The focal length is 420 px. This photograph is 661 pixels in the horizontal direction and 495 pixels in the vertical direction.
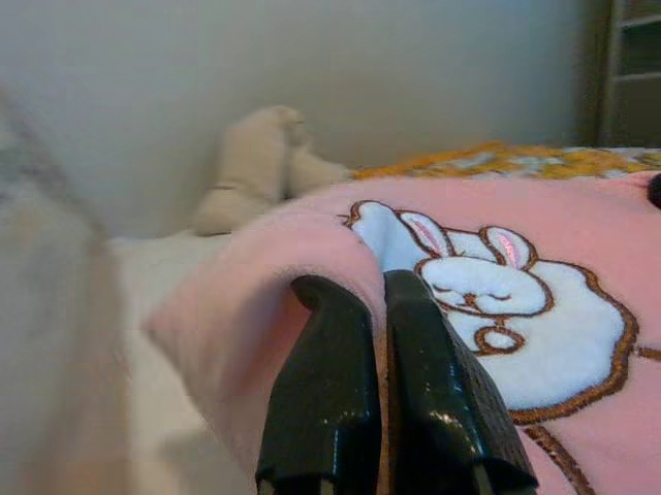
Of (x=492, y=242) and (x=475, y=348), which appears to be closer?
(x=475, y=348)

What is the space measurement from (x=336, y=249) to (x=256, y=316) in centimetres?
2.4

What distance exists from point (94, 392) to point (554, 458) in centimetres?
54.7

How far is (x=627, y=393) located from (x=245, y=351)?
94 millimetres

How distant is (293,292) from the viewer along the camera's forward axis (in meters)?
0.087

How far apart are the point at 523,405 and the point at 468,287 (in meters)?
0.042

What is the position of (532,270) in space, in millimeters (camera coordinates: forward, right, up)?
(136, 64, -7)

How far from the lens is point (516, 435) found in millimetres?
60

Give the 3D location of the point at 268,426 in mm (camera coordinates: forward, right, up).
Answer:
(61, -10, -26)

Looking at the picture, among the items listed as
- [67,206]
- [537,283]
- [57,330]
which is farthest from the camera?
[67,206]

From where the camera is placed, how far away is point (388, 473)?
0.065 metres

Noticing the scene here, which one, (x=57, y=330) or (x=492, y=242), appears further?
(x=57, y=330)

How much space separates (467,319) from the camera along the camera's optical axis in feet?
0.407

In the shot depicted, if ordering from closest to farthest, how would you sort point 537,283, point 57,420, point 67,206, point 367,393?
point 367,393
point 537,283
point 57,420
point 67,206

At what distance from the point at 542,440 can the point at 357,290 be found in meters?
0.059

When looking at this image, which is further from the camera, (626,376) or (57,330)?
(57,330)

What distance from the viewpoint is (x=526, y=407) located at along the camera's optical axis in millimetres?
102

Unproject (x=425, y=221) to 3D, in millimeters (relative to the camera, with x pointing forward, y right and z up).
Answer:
(156, 33, 10)

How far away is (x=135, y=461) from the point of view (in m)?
0.426

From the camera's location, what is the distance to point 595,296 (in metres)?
0.129

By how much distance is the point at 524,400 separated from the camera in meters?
0.103

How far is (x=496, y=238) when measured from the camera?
0.513 feet

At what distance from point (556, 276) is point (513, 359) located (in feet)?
0.134
